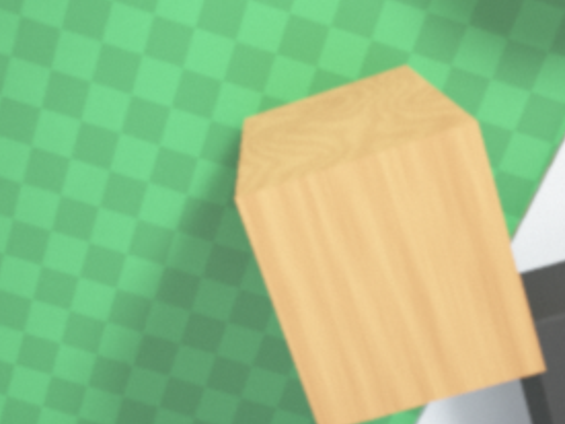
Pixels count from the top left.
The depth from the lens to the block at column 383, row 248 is 17.0 cm.
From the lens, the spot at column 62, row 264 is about 25.8 cm away.
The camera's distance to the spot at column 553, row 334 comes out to 23.1 cm.
